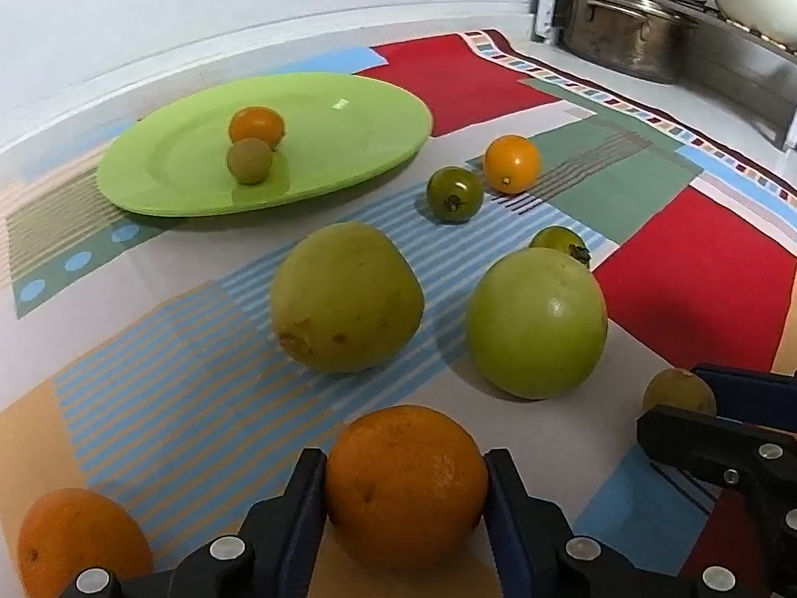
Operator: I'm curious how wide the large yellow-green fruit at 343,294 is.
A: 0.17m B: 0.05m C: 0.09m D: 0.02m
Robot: B
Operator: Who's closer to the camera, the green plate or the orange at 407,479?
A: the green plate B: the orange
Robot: B
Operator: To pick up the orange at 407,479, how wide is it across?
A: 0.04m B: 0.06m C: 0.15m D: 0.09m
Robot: A
